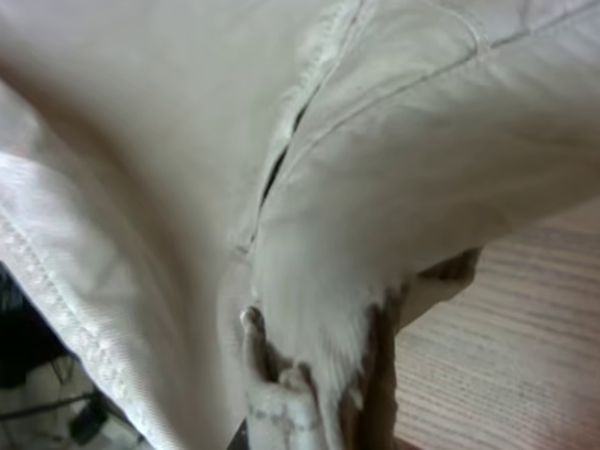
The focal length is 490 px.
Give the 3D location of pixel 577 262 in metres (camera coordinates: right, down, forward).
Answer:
(0.170, 0.023, 0.295)

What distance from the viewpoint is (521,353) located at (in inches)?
12.68

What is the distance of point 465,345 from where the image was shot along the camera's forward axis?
1.114ft

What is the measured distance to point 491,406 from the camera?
1.112 feet

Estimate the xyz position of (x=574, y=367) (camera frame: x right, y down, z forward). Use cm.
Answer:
(17.4, 9.0, 30.8)

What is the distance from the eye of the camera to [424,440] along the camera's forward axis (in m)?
0.369

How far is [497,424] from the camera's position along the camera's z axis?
0.339 m

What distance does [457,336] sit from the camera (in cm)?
34.1

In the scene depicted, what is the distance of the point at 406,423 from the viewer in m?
0.374

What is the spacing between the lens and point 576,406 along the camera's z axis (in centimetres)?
31.1

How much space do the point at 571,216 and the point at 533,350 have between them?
9.2 cm

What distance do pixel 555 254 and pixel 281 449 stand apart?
0.287 meters

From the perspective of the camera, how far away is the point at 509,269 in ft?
1.036

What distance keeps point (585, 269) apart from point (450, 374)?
117 mm

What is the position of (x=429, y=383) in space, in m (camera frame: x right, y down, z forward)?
(0.094, 0.115, 0.358)
